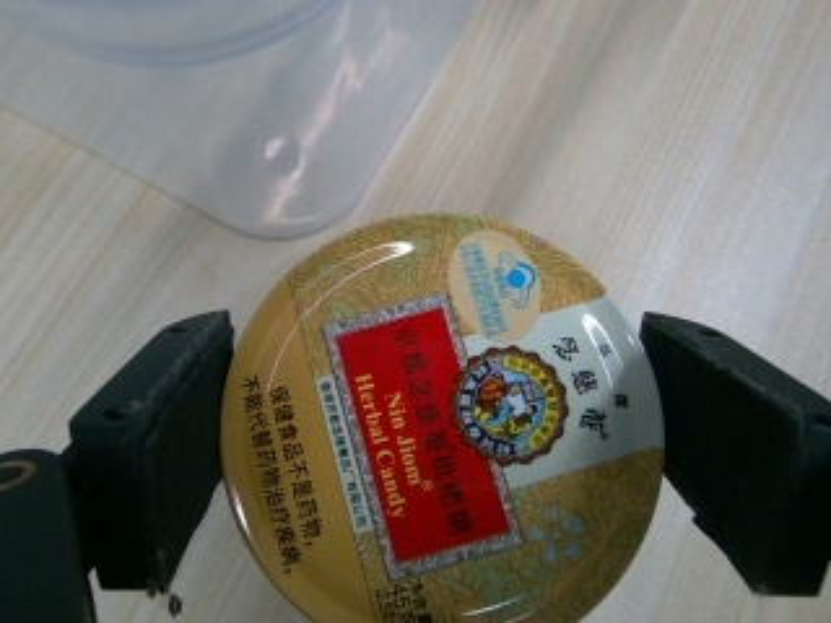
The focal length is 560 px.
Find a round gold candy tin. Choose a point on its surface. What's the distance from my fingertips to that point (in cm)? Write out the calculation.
Where the fingertips would meet: pixel (435, 344), depth: about 11.2 cm
Round gold candy tin: pixel (442, 421), depth: about 8.1 cm
Ahead = object depth - fingertip depth = 8.1 - 11.2 = -3.1 cm
Right of the fingertips: about -0.2 cm
Down from the fingertips: about 0.9 cm
Distance = sqrt(ahead^2 + right^2 + down^2) = sqrt((-3.1)^2 + (-0.2)^2 + 0.9^2) = 3.2 cm
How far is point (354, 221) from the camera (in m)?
0.170
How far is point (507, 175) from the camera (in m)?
0.173
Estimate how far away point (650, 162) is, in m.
0.174
